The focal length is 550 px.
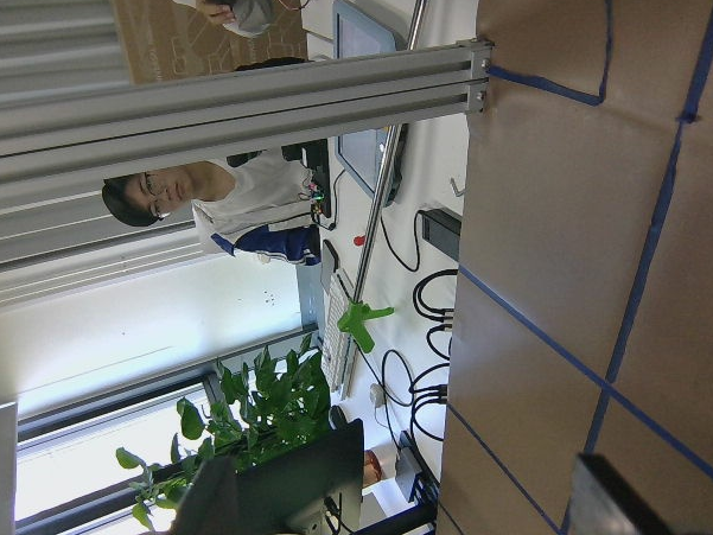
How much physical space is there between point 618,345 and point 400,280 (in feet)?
1.858

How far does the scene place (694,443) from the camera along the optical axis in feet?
1.436

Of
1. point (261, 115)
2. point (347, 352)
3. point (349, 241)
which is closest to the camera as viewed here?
point (261, 115)

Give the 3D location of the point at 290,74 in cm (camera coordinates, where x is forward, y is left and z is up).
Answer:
(45.2, 5.4, 15.8)

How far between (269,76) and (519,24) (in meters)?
0.227

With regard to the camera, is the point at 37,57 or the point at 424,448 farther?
the point at 37,57

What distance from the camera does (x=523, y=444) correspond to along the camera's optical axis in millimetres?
663

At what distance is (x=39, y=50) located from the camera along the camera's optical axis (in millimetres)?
2818

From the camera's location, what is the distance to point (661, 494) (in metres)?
0.483

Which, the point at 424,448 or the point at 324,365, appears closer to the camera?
the point at 424,448

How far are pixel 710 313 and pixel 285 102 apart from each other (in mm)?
363

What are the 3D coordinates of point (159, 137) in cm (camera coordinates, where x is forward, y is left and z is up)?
(42.7, 15.2, 10.1)

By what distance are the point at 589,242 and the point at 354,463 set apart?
73.0 centimetres

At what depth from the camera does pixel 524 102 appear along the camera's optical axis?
0.509 meters

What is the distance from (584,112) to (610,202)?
0.252 ft

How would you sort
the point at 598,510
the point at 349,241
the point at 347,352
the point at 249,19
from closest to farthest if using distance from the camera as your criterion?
the point at 598,510, the point at 349,241, the point at 347,352, the point at 249,19

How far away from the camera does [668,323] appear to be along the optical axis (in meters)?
0.431

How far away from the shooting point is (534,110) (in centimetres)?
50.1

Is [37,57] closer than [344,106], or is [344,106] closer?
[344,106]

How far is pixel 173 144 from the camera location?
43.5cm

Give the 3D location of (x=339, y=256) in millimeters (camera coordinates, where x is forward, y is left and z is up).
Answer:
(1293, 39, 25)

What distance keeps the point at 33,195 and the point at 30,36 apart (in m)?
2.965

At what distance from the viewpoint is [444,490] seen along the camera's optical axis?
91.6 centimetres
